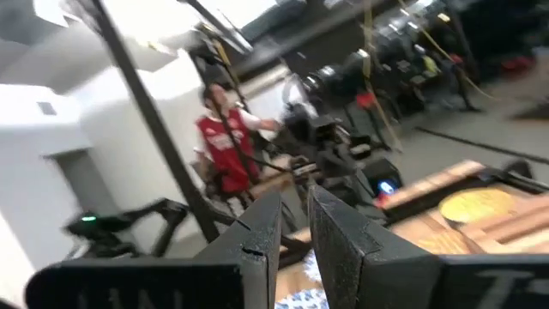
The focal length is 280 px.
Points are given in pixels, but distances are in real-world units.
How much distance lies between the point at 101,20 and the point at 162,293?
82.8 centimetres

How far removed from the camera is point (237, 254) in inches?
2.32

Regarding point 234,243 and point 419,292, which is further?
point 234,243

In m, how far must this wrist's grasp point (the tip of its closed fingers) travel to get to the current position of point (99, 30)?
0.783

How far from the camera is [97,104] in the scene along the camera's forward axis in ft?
12.284

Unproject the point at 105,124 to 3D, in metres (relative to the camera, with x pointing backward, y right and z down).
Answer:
(-3.777, -2.264, -0.419)

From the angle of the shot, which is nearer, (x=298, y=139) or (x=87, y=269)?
(x=87, y=269)

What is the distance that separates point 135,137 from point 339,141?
384.3 centimetres

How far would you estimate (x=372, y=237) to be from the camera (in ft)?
0.219

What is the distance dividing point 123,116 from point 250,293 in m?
4.301

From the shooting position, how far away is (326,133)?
559 mm

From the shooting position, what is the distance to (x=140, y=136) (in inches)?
151.37

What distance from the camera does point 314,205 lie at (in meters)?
0.095

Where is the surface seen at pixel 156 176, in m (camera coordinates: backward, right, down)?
(-3.920, -1.616, 0.303)

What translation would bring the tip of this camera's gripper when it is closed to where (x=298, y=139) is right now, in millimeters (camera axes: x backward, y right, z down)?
(-472, 46, -50)

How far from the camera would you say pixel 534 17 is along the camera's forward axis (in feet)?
12.117

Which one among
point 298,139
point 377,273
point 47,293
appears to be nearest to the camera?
point 47,293

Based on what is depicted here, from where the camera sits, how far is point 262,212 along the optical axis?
0.267ft

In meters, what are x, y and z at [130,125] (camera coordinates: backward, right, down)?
(-3.817, -1.930, -0.398)

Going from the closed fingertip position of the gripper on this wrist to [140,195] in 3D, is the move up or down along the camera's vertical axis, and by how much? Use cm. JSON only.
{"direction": "down", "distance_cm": 55.0}

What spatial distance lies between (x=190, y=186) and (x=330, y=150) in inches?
15.64

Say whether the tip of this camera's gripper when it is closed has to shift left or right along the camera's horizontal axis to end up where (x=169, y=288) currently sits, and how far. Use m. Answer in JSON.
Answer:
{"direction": "left", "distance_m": 0.023}

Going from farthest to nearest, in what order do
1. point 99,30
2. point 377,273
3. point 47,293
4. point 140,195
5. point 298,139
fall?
point 140,195 → point 99,30 → point 298,139 → point 377,273 → point 47,293

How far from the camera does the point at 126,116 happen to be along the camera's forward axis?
380.1 cm

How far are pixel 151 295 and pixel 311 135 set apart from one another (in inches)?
20.86

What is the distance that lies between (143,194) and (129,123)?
100.6 cm

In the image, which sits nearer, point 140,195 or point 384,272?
point 384,272
